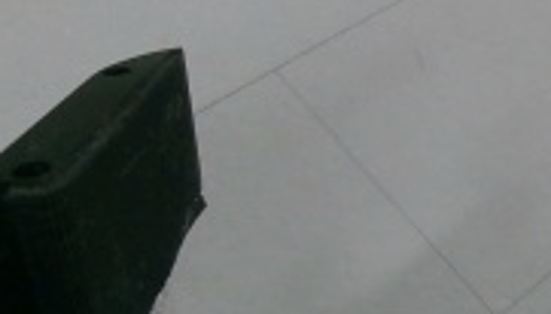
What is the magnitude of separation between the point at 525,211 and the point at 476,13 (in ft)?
0.226

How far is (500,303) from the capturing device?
0.478ft

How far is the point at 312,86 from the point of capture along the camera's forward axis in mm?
186

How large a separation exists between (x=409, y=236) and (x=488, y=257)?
20mm

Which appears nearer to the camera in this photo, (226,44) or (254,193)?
(254,193)

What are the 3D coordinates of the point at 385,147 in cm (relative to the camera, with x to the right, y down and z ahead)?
(2.9, -0.2, 17.3)

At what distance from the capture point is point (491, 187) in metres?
0.162

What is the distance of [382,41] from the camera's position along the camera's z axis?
0.193 meters

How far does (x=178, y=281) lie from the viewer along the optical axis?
0.159 metres

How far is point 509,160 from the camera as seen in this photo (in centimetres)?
16.6

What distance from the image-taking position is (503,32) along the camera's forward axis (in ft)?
0.623

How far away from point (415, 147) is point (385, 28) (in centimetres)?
4.3

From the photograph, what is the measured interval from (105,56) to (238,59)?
1.50 inches

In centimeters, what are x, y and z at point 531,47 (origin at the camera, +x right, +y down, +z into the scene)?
(7.5, -3.3, 18.5)

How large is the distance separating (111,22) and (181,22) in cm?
2.1

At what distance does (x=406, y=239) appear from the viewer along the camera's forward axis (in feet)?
0.516

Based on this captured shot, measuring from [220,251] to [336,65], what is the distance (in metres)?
0.063

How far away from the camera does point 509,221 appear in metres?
0.156

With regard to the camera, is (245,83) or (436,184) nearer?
(436,184)

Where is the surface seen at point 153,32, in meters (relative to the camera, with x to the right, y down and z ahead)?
(-0.035, -0.037, 0.204)
